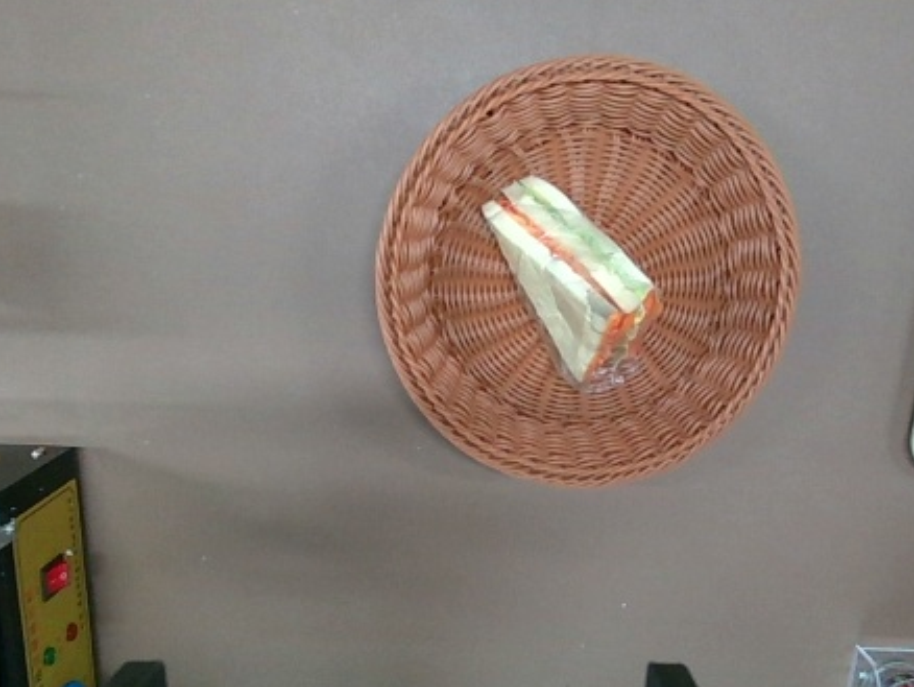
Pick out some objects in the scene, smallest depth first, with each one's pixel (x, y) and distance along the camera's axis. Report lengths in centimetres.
- wrapped sandwich: [593, 303], 50.2 cm
- wicker basket: [647, 151], 57.9 cm

